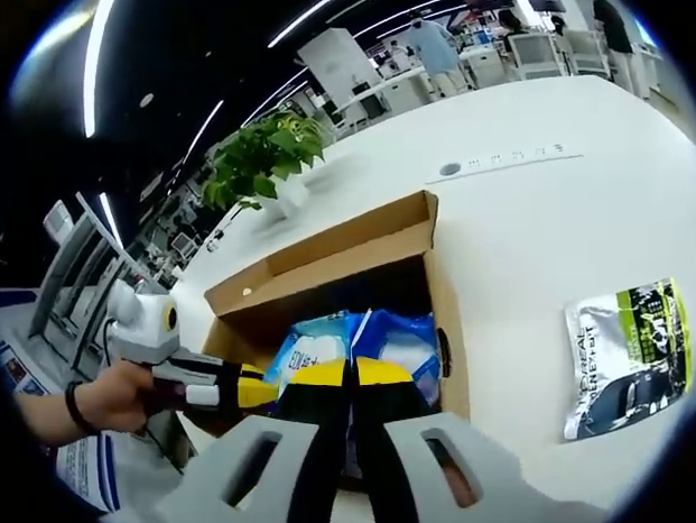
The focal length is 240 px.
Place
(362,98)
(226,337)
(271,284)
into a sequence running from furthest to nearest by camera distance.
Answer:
(362,98), (271,284), (226,337)

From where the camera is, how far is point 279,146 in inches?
19.19

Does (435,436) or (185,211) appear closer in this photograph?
(435,436)

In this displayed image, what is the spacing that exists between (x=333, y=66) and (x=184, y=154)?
407.7 centimetres

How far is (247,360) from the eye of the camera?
30.0cm

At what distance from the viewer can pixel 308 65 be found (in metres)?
3.956

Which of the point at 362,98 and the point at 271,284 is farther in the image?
the point at 362,98

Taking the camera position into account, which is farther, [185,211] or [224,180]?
[185,211]

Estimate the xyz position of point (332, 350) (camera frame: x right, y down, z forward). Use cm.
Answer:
(-1.0, 5.9, 14.8)

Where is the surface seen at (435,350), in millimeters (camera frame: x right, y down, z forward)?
(59, 61, 145)

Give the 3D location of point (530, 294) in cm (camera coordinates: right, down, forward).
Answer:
(16.7, 3.2, 16.8)

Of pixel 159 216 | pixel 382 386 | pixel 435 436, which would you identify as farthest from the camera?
pixel 159 216

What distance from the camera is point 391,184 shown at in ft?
1.453

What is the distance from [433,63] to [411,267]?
102.82 inches

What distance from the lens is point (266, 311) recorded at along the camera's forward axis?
0.821 ft

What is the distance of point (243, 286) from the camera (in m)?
0.351

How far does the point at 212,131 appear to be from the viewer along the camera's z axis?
4413 mm

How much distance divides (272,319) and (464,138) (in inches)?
19.38

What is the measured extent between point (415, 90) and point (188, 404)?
3.203 metres

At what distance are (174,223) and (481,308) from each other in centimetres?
627.7

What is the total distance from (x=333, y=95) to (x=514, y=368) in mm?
5761

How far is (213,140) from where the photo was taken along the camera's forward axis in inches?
179.00

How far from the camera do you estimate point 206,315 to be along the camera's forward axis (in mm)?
566
